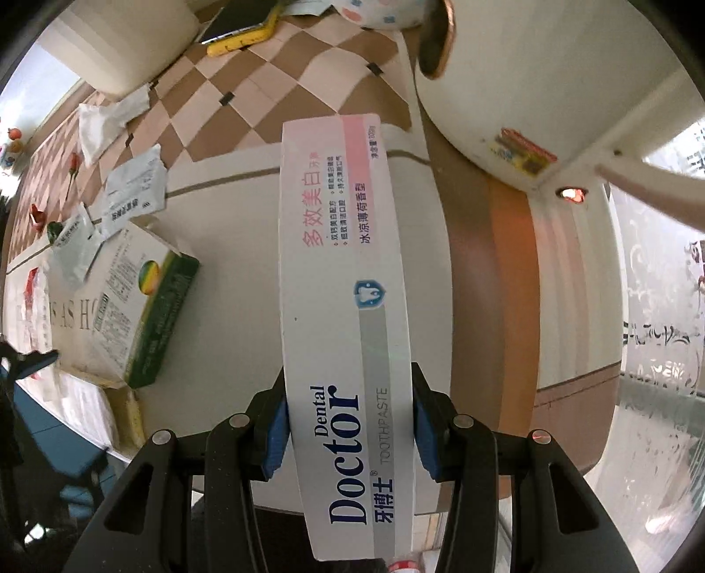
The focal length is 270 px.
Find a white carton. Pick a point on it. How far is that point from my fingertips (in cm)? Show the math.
Where the fingertips would meet: pixel (353, 372), depth ≈ 12.9 cm
White carton: pixel (341, 275), depth ≈ 9.8 cm
Forward = object depth - fingertip depth = 9.8 - 12.9 = -3.1 cm
Right of the fingertips ≈ -0.5 cm
Down from the fingertips ≈ -4.4 cm
Total distance = sqrt(forward^2 + right^2 + down^2) = sqrt((-3.1)^2 + (-0.5)^2 + (-4.4)^2) = 5.4 cm
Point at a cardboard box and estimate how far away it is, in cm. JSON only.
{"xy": [148, 277], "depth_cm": 13.9}
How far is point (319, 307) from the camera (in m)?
0.096
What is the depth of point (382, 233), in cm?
10.0
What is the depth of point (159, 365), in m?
0.155
